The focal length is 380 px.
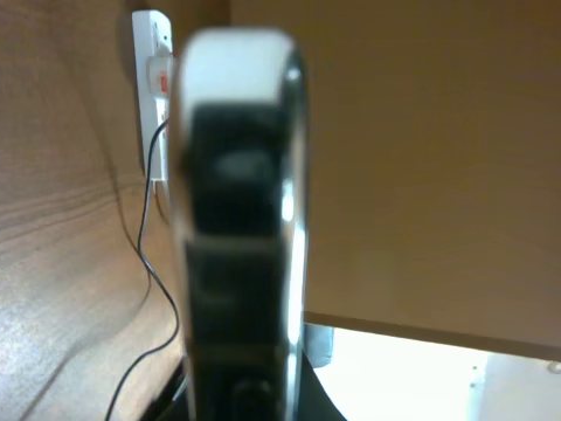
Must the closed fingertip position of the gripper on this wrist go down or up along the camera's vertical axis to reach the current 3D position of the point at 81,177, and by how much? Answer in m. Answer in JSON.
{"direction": "up", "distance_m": 0.067}

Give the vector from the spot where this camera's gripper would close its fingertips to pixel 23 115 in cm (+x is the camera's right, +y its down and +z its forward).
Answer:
(-20.0, -11.0, 19.7)

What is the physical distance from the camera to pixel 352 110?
0.746 metres

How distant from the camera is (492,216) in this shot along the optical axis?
75.5cm

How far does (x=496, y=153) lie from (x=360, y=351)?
216.7cm

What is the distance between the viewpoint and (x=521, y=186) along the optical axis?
0.734 metres

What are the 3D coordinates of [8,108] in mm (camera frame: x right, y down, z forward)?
(-207, -78, 278)

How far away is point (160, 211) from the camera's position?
525 millimetres

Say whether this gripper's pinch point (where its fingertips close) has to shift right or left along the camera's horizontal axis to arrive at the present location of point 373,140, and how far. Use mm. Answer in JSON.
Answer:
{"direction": "right", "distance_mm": 186}

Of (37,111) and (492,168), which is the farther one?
(492,168)

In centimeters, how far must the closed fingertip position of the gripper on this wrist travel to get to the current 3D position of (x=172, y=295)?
51.4

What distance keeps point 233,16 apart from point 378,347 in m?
2.364

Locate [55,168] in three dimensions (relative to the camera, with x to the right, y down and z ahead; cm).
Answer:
(-20.1, -3.7, 32.8)

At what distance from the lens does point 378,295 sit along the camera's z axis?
33.22 inches

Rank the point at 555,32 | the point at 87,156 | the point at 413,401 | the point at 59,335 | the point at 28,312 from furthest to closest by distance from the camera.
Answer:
the point at 413,401, the point at 555,32, the point at 87,156, the point at 59,335, the point at 28,312

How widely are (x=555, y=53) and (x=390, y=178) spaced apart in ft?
1.134

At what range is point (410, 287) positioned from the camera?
2.704ft

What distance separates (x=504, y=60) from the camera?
687 mm

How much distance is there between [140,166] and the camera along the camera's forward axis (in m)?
0.471

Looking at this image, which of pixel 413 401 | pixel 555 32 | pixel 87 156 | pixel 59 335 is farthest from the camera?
pixel 413 401

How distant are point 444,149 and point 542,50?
0.225m

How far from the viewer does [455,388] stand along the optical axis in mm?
2581

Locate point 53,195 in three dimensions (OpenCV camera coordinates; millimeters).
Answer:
(-202, -13, 326)

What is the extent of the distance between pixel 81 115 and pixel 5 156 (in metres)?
0.097

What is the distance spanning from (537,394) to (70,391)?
9.777 ft

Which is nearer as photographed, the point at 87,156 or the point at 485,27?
the point at 87,156
